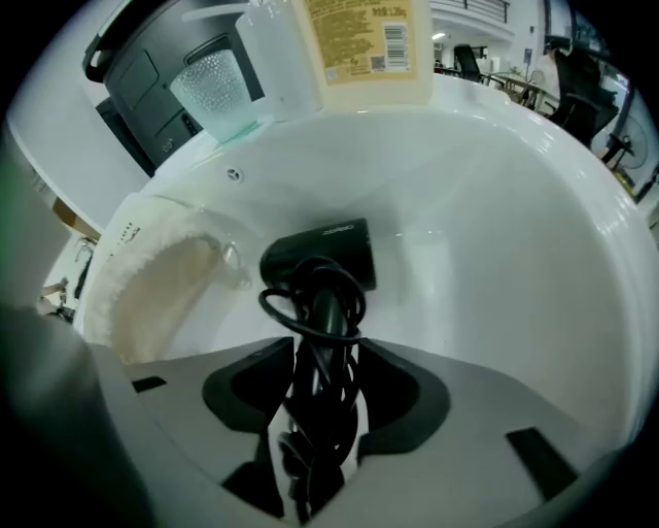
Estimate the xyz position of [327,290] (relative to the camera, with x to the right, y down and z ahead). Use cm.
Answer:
(-0.1, 2.2, 11.6)

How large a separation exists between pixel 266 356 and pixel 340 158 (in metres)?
0.164

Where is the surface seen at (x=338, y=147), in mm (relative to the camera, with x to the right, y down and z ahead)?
(8, -102, 122)

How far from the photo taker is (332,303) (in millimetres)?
110

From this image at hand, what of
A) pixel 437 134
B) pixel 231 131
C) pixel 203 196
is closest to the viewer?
pixel 437 134

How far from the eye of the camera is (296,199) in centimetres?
17.4

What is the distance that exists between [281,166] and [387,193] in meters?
0.114

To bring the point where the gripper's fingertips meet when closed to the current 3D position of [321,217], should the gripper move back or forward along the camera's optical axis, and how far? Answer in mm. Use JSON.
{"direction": "forward", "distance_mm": 79}

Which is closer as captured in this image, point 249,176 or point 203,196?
point 249,176

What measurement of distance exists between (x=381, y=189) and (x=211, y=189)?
0.736 feet

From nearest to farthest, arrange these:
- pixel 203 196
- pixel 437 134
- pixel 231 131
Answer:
1. pixel 437 134
2. pixel 231 131
3. pixel 203 196

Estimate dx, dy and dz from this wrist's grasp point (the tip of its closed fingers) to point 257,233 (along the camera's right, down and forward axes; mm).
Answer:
(-105, -96, 121)

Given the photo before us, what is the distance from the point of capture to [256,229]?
221 mm

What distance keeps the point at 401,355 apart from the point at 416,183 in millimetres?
144

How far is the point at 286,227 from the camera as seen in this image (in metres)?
0.208

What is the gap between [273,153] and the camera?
0.446 feet

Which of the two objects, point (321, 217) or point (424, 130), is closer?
point (424, 130)

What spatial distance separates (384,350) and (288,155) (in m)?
0.183

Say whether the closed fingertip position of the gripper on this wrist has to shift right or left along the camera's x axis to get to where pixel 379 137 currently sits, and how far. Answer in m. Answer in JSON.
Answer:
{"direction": "right", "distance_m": 0.049}

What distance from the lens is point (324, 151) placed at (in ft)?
0.416

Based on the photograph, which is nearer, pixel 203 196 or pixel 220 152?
pixel 220 152

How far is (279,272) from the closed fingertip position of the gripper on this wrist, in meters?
0.072

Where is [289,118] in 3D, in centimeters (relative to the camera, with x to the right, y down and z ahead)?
(-3.7, -13.2, 11.1)

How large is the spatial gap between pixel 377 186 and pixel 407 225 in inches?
2.31

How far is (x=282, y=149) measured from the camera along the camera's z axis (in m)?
0.131

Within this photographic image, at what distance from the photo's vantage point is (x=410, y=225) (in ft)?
0.540

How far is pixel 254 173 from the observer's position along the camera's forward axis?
0.156 meters
